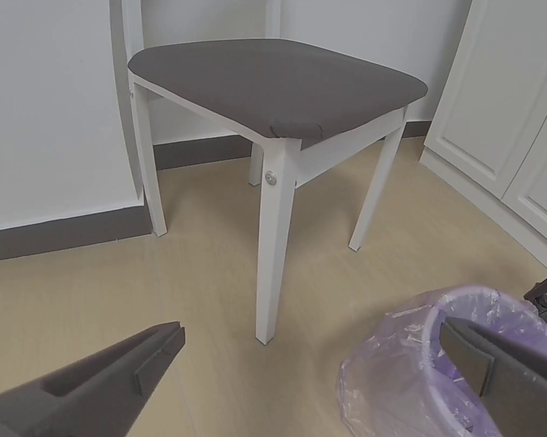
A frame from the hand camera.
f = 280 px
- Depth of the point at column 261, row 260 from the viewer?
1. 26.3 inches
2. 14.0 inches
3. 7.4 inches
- 2.
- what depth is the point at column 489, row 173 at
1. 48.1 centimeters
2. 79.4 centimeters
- 2.
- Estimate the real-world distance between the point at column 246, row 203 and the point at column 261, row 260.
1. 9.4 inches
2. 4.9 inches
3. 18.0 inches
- 3.
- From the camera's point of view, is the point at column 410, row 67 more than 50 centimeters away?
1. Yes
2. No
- 1.
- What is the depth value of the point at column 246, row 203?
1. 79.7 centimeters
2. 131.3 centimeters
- 1.
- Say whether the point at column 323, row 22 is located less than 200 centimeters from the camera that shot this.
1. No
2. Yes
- 2.
